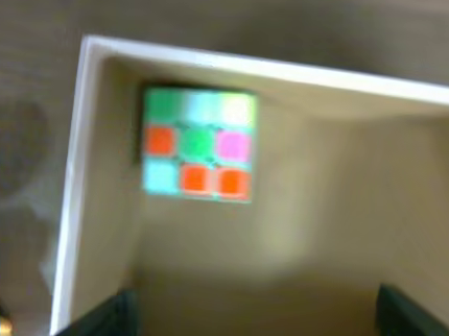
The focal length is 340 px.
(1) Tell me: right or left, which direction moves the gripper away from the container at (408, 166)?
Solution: left
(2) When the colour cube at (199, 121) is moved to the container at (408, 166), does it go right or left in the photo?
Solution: right
